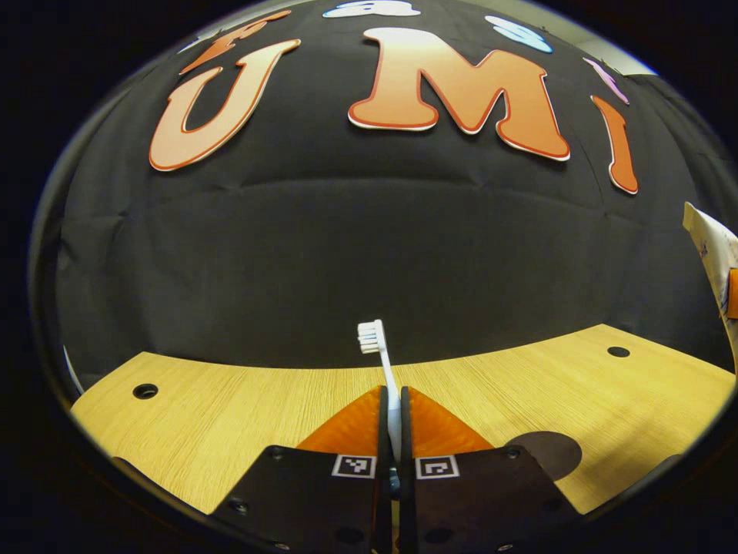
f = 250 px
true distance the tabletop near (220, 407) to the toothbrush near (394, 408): 29.5 cm
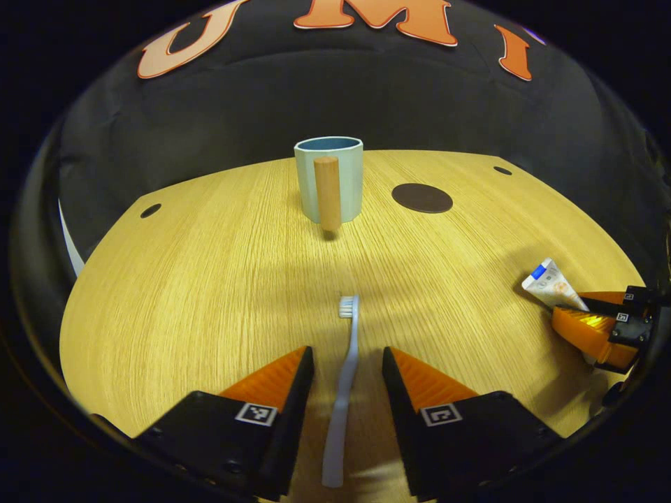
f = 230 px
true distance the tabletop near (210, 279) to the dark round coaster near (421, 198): 30.5 cm
